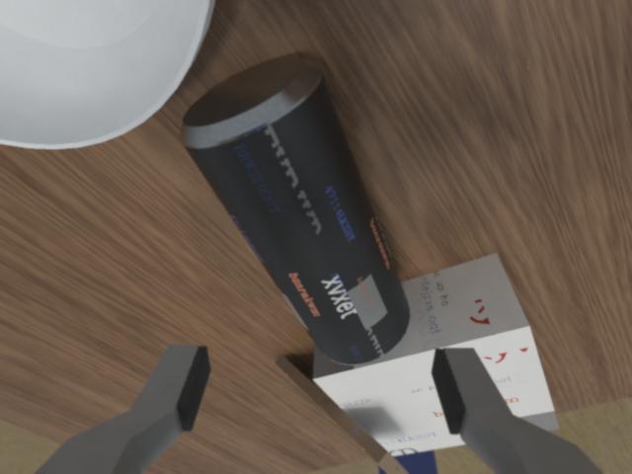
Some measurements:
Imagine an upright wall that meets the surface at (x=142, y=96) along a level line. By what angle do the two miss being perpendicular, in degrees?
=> 71
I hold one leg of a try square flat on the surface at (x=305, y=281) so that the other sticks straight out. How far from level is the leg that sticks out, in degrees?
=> 82
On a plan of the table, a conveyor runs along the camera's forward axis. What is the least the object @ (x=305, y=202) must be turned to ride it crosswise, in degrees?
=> 68
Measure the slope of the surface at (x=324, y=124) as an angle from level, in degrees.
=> 62
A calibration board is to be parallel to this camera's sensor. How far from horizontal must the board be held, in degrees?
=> 41
